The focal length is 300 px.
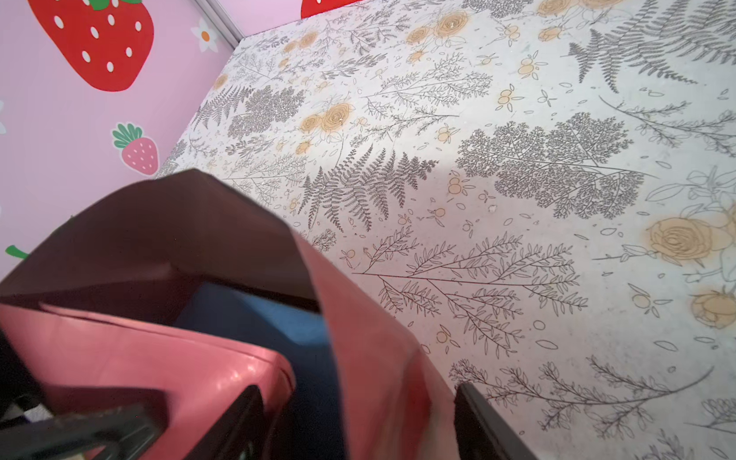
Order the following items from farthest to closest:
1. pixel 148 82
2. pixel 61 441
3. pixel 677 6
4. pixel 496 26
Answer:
pixel 148 82, pixel 496 26, pixel 677 6, pixel 61 441

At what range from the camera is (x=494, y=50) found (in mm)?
316

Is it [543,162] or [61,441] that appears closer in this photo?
[61,441]

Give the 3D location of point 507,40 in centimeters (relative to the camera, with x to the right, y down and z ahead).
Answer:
(14.4, -18.4, 31.4)

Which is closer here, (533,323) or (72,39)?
(533,323)

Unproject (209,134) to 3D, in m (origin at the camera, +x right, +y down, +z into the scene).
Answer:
(-0.278, -0.156, 0.517)

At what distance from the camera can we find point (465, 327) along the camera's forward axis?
21.2 centimetres

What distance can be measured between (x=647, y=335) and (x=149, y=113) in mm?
761

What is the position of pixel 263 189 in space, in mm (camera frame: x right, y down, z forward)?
(-135, -49, 382)

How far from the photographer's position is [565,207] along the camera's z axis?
0.219 meters

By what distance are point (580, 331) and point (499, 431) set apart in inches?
5.85

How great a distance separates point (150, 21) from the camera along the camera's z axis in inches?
22.03

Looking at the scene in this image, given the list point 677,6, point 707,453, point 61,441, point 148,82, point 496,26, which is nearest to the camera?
point 61,441

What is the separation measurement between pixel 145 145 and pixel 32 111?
0.502 feet

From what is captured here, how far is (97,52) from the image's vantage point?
0.500m

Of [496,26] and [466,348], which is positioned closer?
[466,348]

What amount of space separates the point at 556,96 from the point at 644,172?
0.304 ft

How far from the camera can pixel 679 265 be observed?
0.585ft

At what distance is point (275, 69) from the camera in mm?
516

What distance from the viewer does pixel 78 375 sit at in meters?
0.101

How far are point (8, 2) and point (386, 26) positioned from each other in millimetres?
541

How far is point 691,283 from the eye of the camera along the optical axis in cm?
17.3

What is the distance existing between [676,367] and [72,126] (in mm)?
765
